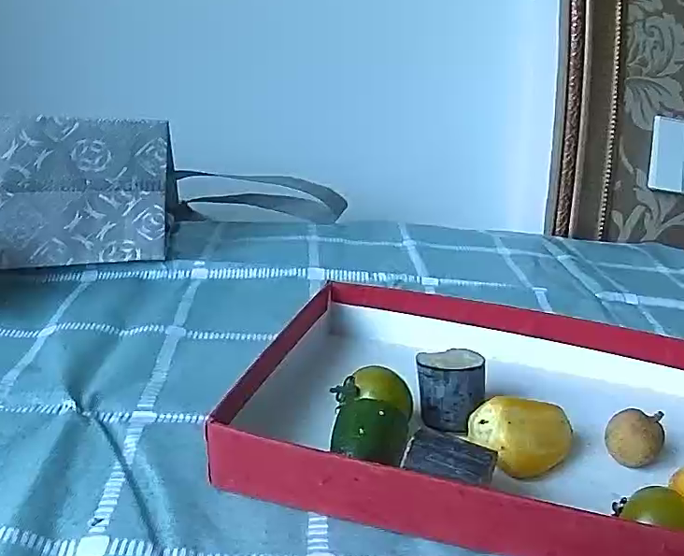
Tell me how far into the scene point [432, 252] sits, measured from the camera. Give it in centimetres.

Approximately 63.8 centimetres

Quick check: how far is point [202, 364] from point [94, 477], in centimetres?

Approximately 12.7 centimetres

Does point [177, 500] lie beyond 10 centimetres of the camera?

Yes

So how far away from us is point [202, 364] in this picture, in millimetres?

Approximately 409 millimetres

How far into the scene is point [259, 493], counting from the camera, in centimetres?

Approximately 28.8 centimetres

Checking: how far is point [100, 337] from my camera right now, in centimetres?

Approximately 42.9 centimetres

